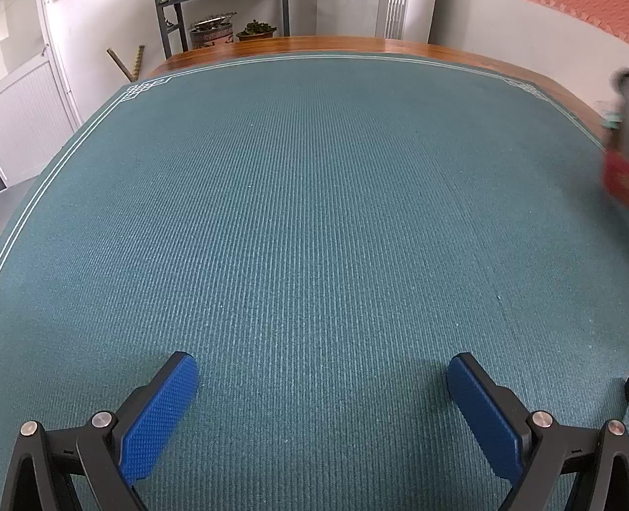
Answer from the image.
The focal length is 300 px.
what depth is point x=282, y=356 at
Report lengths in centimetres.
I'd estimate 11.9cm.

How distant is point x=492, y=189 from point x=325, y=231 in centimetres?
Approximately 12.7cm.

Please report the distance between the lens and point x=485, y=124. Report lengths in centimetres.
Close to 24.6cm.

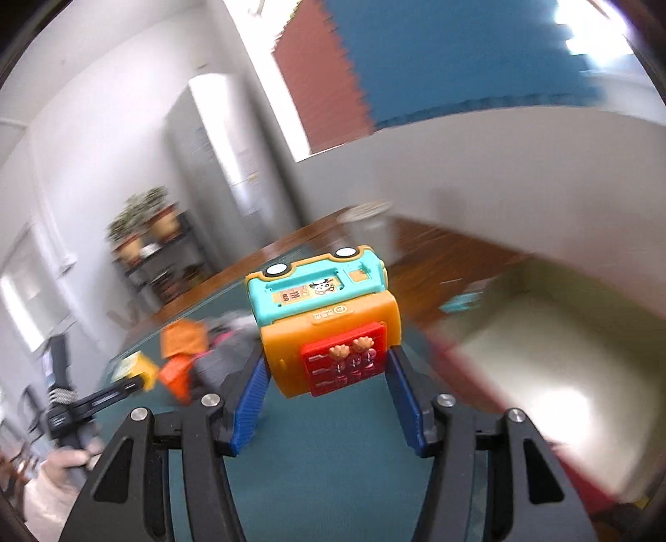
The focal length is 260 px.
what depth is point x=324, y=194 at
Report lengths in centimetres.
I'd estimate 110.1cm.

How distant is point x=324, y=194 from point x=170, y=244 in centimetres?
Approximately 104.5cm.

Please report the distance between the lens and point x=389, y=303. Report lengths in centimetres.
Close to 11.5cm.

